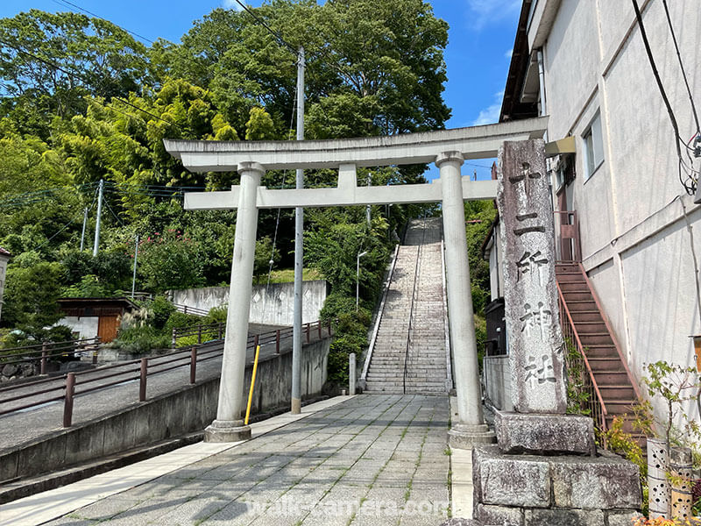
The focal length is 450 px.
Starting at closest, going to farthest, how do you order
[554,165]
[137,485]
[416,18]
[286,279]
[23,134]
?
[137,485]
[554,165]
[286,279]
[416,18]
[23,134]

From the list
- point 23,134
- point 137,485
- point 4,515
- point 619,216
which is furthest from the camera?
point 23,134

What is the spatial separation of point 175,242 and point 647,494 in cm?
2727

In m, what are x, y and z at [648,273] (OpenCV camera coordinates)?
(4.02, 0.14, 6.08)

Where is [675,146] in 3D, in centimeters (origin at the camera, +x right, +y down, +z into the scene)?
(381, -136, 530)

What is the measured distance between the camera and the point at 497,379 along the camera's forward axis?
11812 millimetres

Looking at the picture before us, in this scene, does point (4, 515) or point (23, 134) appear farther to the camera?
point (23, 134)

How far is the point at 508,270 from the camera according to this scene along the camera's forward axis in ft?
15.2

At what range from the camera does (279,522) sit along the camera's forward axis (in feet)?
13.5

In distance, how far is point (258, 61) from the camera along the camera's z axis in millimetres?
31766

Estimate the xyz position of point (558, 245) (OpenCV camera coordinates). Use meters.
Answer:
(4.87, -0.42, 10.57)

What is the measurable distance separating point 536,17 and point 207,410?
1226 centimetres

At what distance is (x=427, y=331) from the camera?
21.8 meters

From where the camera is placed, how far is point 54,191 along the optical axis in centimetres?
3231

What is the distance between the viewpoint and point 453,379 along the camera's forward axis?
17.7m

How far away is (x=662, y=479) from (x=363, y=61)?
3209 cm

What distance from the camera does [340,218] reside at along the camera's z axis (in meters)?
28.0

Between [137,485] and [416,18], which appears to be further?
[416,18]

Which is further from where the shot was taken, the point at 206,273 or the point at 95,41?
the point at 95,41

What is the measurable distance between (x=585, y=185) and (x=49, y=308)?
17.3 metres

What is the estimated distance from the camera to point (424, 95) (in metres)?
34.7

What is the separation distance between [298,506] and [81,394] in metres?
4.02

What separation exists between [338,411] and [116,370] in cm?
708
